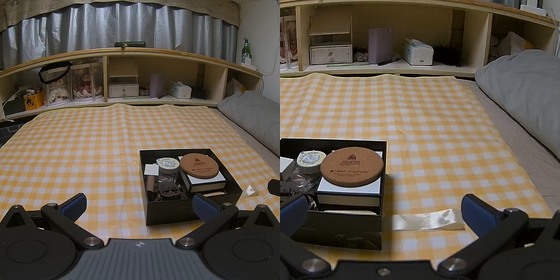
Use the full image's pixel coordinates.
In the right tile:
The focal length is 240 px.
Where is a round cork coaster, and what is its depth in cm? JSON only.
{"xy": [352, 167], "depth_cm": 36.1}
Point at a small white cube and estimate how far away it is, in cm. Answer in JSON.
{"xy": [281, 165], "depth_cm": 36.3}
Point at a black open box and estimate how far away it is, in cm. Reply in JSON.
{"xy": [343, 230], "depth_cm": 27.6}
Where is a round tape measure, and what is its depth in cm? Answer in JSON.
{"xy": [311, 159], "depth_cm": 39.0}
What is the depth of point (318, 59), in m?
0.903
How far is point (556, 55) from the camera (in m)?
0.812
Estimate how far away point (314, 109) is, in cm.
63.7
